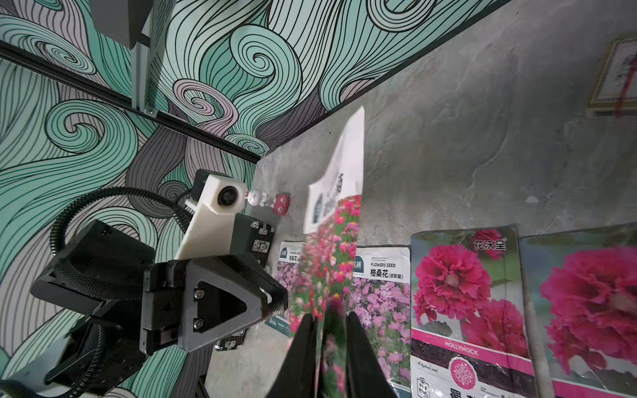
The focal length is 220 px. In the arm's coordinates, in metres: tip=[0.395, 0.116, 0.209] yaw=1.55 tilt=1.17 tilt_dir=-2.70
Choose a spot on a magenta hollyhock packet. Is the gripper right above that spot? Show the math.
Magenta hollyhock packet: pixel (469, 347)
Going straight down, the gripper lands at: (479, 329)
Offset right in the picture ≈ -0.012 m
Offset up in the picture ≈ -0.015 m
Picture right, in the arm's axes = (cos(yaw), sin(yaw)) = (cos(1.55), sin(1.55)) = (0.021, 1.000)
Picture up, in the arm's axes = (-sin(yaw), cos(yaw)) = (-1.000, 0.021)
Move = offset right × picture right + offset up × picture up = -0.012 × (0.021, 1.000) + (-0.015) × (-1.000, 0.021) = (0.015, -0.012) m
Goal = tip + move = (0.395, 0.116) + (0.015, -0.012) = (0.410, 0.104) m
Length of the move = √(0.015² + (-0.012)²) = 0.019 m
Lined up (within 0.02 m)? 0.019 < 0.02, so yes
